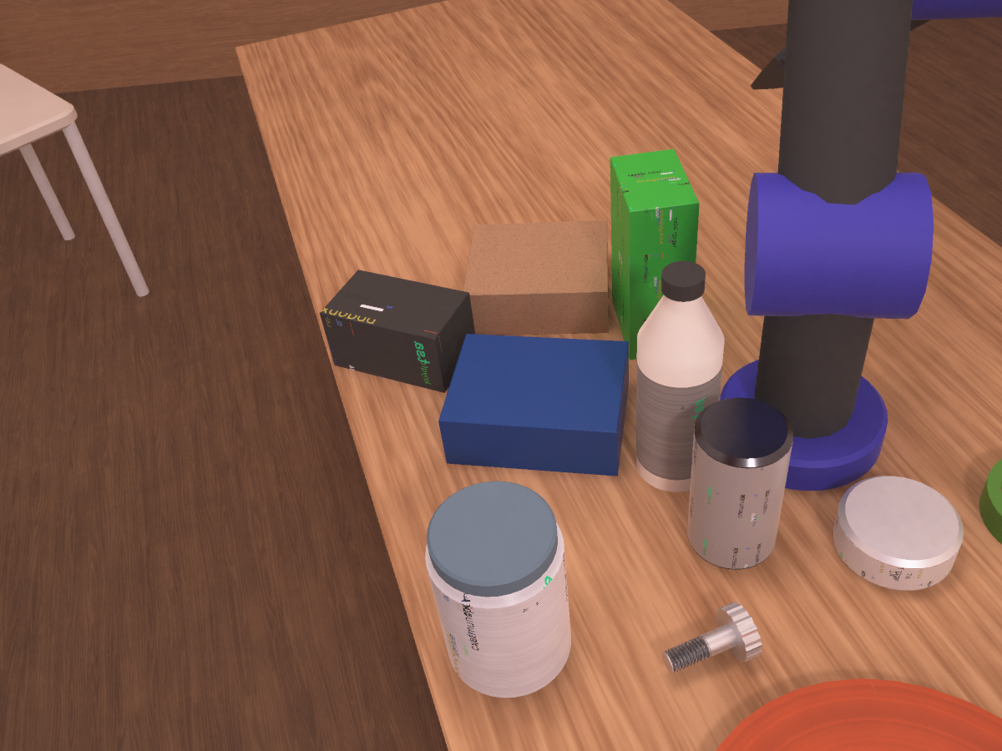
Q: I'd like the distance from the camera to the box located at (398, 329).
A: roughly 834 millimeters
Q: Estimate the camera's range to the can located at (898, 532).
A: roughly 662 millimeters
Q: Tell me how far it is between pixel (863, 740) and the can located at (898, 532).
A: roughly 152 millimeters
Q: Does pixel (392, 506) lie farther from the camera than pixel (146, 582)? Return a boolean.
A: false
